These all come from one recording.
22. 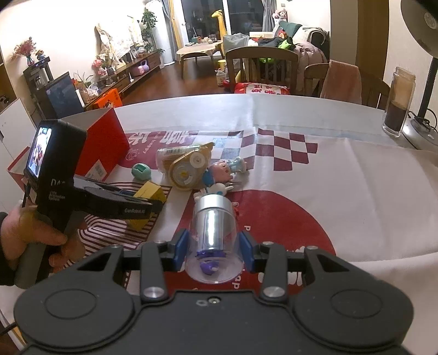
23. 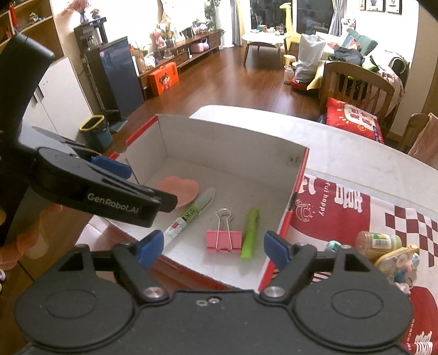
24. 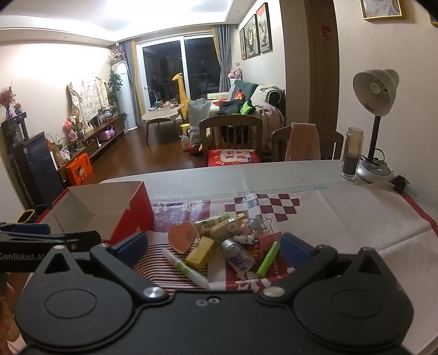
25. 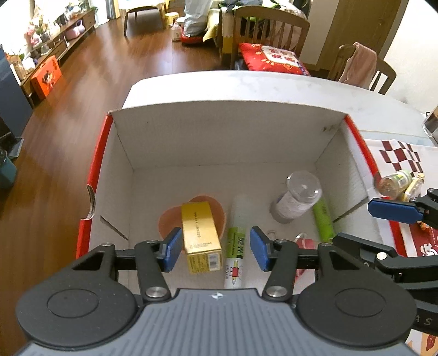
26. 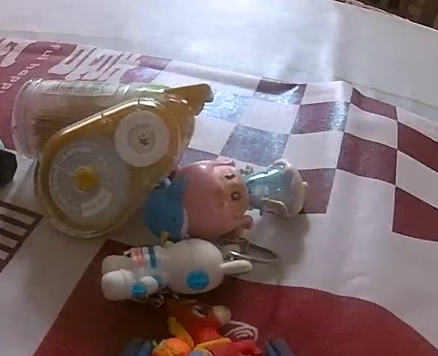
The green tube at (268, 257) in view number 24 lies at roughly 0.372 metres from the camera.
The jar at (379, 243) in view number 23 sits 0.223 metres from the camera.
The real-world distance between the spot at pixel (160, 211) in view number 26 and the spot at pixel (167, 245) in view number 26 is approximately 0.017 metres.
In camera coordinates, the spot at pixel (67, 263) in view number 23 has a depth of 0.065 metres.
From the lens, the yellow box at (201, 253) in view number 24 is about 0.388 metres away.
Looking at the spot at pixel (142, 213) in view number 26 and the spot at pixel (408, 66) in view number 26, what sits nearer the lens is the spot at pixel (142, 213) in view number 26.
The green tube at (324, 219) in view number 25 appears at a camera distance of 0.241 metres.
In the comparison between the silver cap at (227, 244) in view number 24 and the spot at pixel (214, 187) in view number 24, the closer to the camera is the silver cap at (227, 244) in view number 24.
